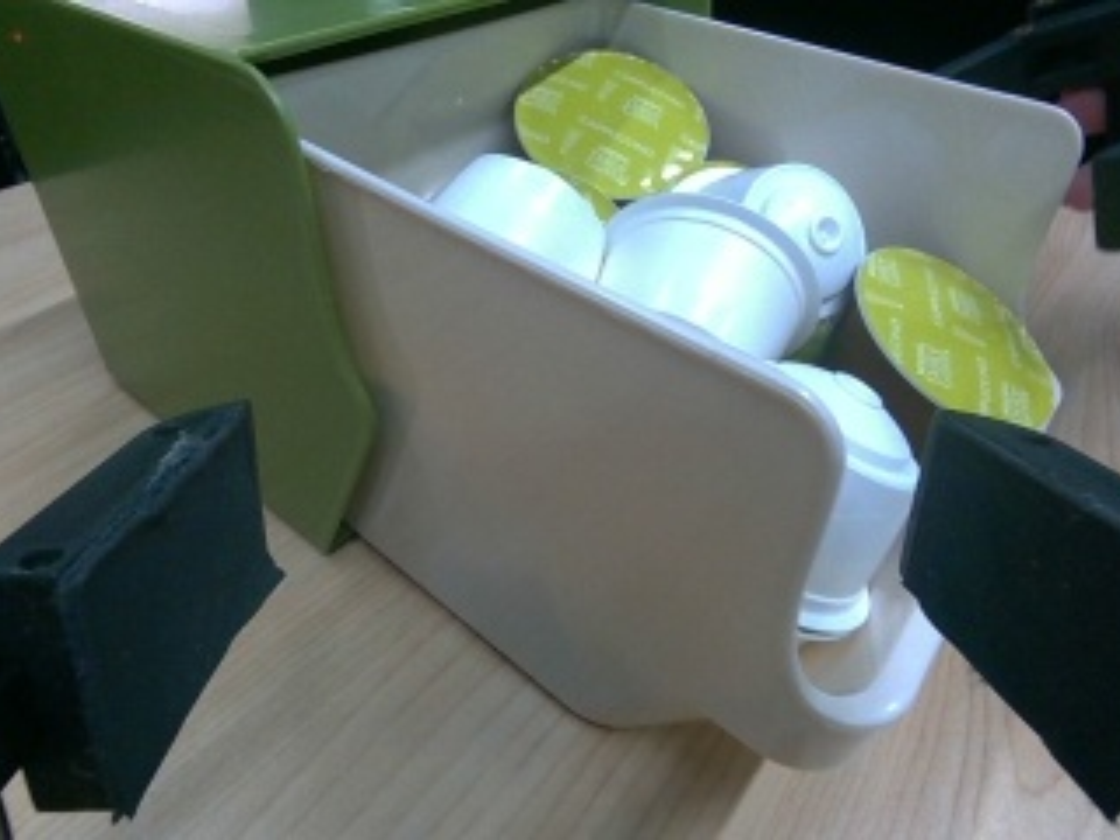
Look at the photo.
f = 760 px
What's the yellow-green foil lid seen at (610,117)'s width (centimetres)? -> 5.1
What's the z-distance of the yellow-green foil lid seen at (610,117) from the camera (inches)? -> 8.0
